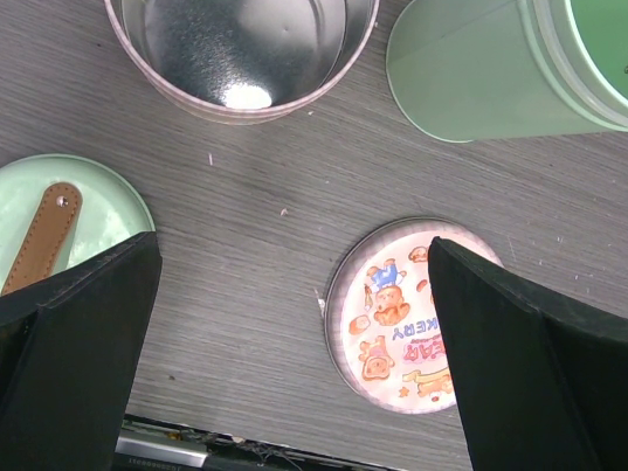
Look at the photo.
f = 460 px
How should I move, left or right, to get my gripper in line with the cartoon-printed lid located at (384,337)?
right
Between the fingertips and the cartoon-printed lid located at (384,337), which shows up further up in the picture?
the fingertips
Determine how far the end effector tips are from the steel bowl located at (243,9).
18.6 cm
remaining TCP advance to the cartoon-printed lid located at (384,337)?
3.6 cm
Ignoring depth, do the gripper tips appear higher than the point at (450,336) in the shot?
yes
